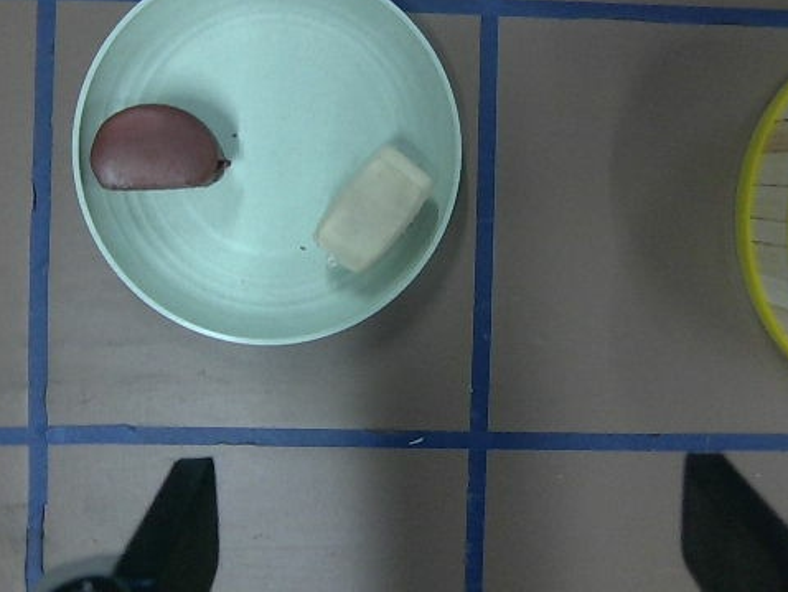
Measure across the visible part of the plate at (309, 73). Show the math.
Real span ≈ 20.0 cm
Edge pixels: (73, 150), (460, 150)
Span in pixels = 460 - 73 = 387 px
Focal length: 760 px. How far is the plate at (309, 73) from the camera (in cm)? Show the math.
Distance = focal length * real span / span in pixels = 760 * 20.0 / 387 = 39.3 cm
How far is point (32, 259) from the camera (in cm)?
41.4
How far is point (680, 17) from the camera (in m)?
0.42
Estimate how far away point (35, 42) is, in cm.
41.1
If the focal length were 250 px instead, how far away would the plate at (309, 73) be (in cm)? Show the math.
Distance = focal length * real span / span in pixels = 250 * 20.0 / 387 = 12.9 cm
